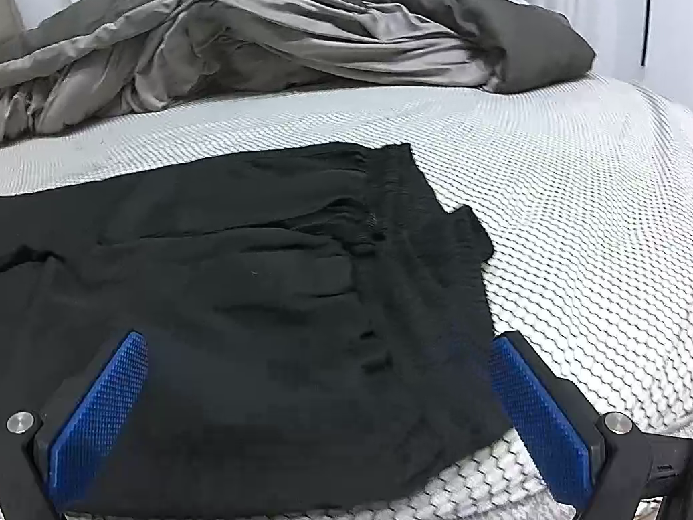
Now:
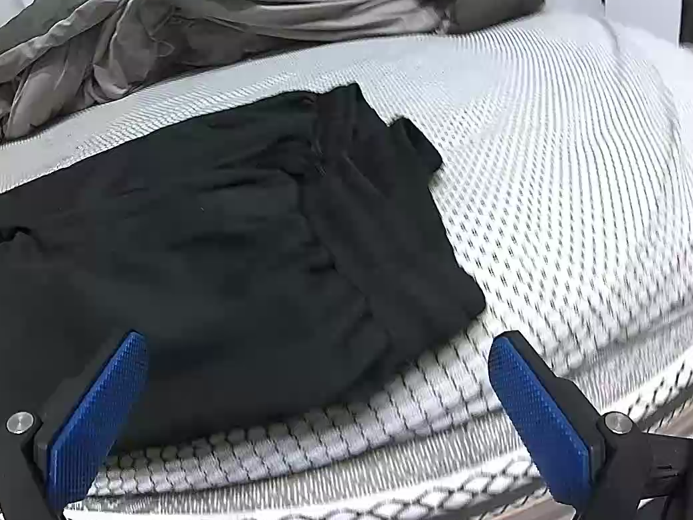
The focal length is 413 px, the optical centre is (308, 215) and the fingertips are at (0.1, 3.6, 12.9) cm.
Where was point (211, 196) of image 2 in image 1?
[262, 257]
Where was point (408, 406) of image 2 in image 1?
[439, 496]
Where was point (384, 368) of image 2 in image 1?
[429, 472]
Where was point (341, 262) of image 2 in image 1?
[397, 358]
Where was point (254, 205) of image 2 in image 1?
[307, 275]
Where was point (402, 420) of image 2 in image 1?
[432, 507]
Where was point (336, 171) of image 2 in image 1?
[393, 251]
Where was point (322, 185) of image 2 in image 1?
[377, 263]
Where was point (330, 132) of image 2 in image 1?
[385, 201]
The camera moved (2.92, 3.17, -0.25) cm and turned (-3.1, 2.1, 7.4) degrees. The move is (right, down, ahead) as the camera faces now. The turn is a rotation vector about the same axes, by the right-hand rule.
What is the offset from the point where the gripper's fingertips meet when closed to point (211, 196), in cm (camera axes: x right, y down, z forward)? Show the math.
Same point in image 1: (262, 257)
Lens distortion: small
Without the rotation = (262, 257) rotated by (3.1, -2.1, -7.4) degrees = (251, 241)
Disparity in y = 241 − 196 = 45 px
Pixels from centre = 241 − 215 = 26 px
Depth = (focal length × move down − pixels from centre × move ahead) / disparity = (413 × 3.17 − 26 × (-0.25)) / 45 = (1309.21 − (-6.5)) / 45 = 1315.71 / 45 = 29.2 cm
Right of the camera ≈ -7.1 cm
Down from the camera ≈ -1.4 cm
From the fingertips = (right, down, depth) − fingertips = (-7.1, -1.4, 29.2) − (0.1, 3.6, 12.9) = (-7.2, -5.0, 16.3) cm
Would the fingertips close on that exact spot? no
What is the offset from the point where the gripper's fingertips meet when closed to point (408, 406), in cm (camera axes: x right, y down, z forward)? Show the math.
Same point in image 1: (439, 496)
Lens distortion: too large to triangulate
Estimated depth ≈ 15.3 cm
Right of the camera ≈ 4.1 cm
Down from the camera ≈ 7.9 cm
From the fingertips = (right, down, depth) − fingertips = (4.1, 7.9, 15.3) − (0.1, 3.6, 12.9) = (4.0, 4.3, 2.4) cm
Would the fingertips close on that exact spot? no
